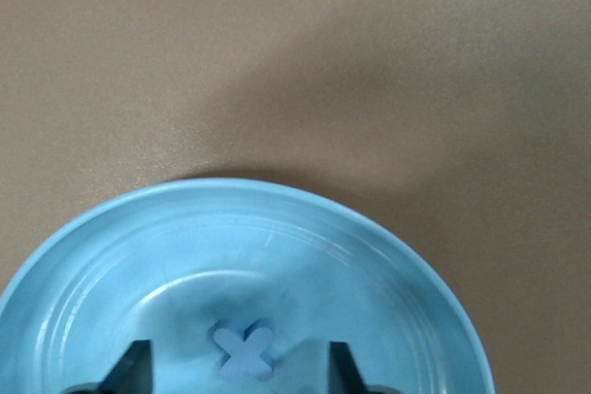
up or down in the cam view to aim at the blue plate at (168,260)
Answer: up
Camera view: the blue plate left or right of the gripper?
Answer: left
